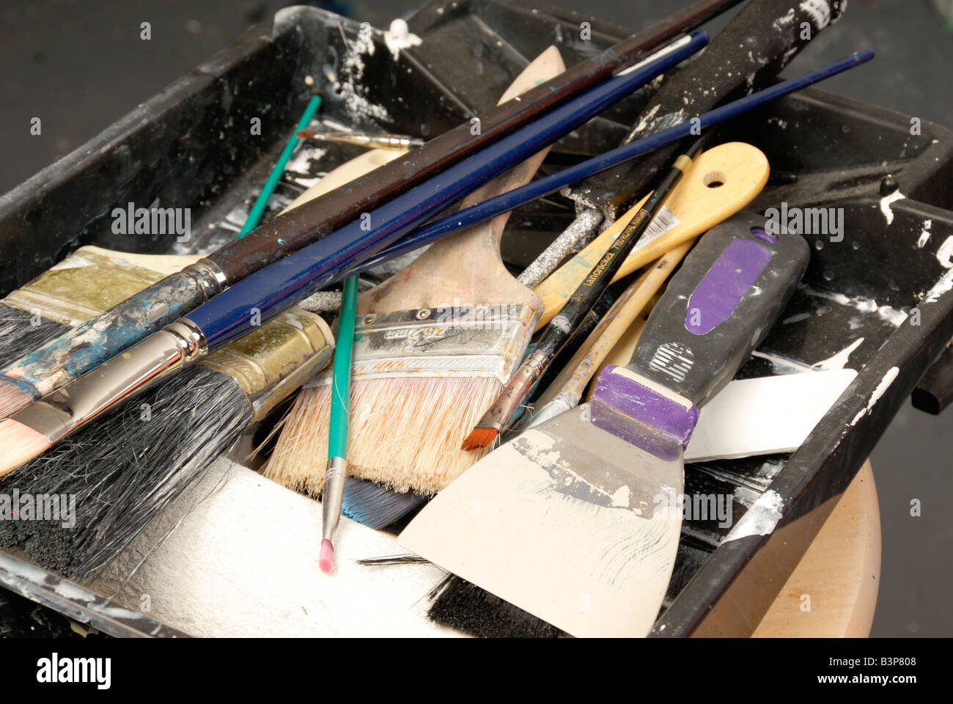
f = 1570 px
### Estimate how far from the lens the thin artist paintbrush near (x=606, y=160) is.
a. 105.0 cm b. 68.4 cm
b.

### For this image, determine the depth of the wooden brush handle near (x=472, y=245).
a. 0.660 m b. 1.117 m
a.

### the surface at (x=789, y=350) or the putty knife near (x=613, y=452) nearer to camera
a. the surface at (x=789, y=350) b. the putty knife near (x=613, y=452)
b.

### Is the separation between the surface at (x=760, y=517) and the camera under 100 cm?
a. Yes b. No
a.

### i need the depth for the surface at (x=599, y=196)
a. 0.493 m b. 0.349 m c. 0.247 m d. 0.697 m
d.

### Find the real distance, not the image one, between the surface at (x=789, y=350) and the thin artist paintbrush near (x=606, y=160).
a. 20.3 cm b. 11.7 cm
b.

